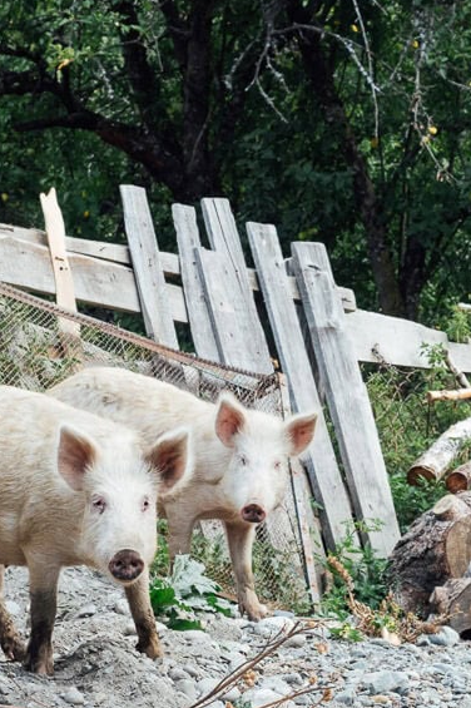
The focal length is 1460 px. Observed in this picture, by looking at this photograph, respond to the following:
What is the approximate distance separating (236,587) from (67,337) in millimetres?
1822

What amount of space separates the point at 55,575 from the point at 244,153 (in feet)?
29.2

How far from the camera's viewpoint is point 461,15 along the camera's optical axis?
1116cm

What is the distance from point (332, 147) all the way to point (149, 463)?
8730mm

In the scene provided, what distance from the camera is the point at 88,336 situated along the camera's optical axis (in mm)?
8239

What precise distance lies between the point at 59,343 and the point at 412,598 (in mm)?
2396

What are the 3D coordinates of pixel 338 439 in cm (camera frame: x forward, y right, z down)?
(905, 64, 53)

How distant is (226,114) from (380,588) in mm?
6756

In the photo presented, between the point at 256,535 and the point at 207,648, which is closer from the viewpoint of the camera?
the point at 207,648

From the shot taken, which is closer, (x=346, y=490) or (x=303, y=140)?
(x=346, y=490)

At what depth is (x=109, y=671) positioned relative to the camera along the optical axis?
16.9 feet

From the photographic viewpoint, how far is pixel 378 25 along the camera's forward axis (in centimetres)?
1351

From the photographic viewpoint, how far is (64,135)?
14879 mm

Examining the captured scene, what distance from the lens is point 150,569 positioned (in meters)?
7.32

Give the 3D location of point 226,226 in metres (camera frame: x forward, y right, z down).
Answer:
(9.25, -0.06, -0.81)

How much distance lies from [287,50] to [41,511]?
28.2ft

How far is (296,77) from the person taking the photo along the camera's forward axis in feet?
45.5

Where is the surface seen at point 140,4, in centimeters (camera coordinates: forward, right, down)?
(1113, -72, -266)

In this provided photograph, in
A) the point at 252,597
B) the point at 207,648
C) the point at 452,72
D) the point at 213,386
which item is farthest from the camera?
the point at 452,72

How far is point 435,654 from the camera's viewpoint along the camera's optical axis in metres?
6.64

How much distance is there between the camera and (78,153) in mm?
14809

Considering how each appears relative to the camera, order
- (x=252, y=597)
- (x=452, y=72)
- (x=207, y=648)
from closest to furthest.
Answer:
(x=207, y=648) → (x=252, y=597) → (x=452, y=72)

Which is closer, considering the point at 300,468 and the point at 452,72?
the point at 300,468
